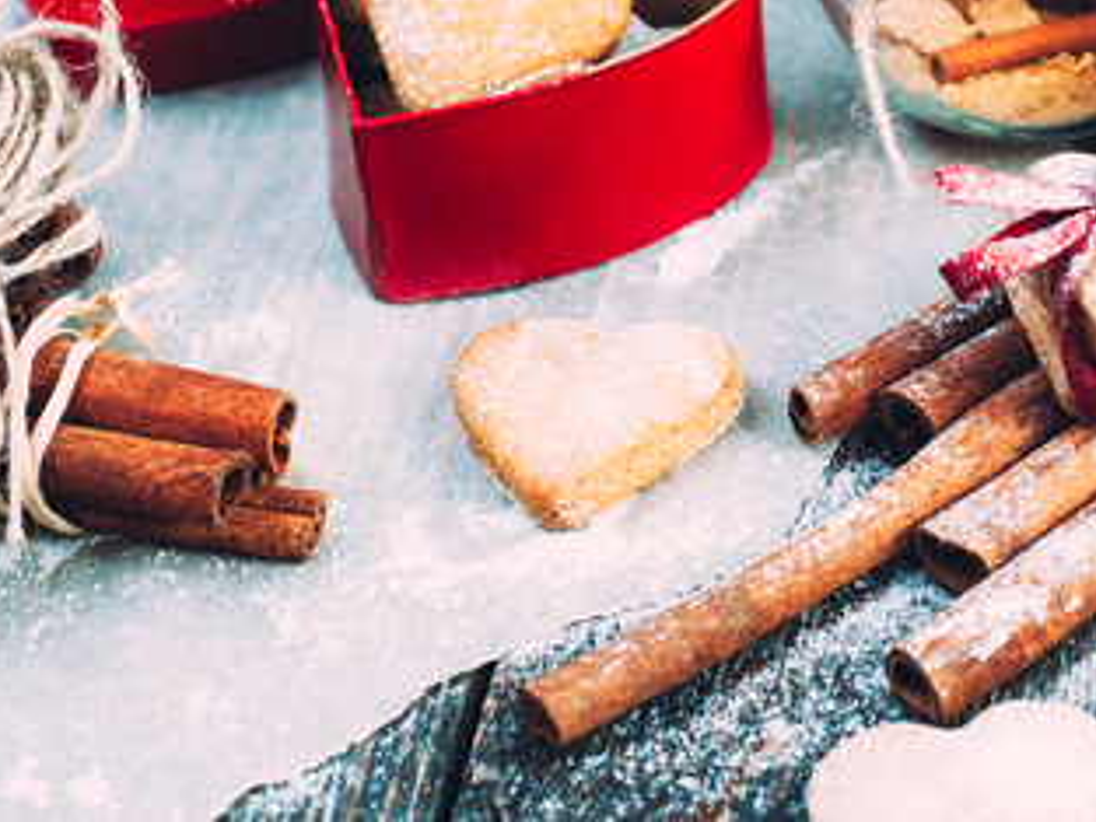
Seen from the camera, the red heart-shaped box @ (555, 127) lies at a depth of 44.2 centimetres.
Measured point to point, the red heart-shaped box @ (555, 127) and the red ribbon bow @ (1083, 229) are 10.3 centimetres apart.
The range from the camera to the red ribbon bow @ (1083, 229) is 40.0 centimetres.
